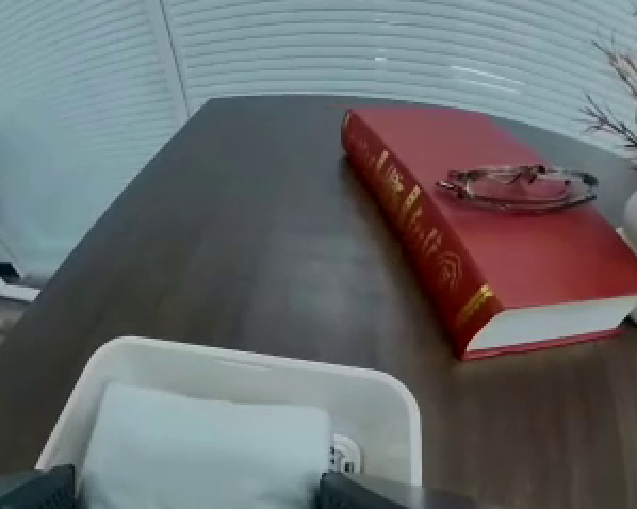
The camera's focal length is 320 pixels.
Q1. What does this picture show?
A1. A dark wooden table holds a thick red book with a pair of glasses on it and a white bin with a white object inside, with white blinds in the background.

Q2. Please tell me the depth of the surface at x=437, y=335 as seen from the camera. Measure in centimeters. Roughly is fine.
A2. 22 cm

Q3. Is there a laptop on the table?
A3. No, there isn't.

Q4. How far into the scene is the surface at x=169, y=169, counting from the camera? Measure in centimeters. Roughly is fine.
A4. 36 cm

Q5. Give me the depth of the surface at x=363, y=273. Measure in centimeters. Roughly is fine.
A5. 25 cm

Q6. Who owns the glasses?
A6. The photo can't tell me that.

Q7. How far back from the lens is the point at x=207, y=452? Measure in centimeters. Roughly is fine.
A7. 8 cm

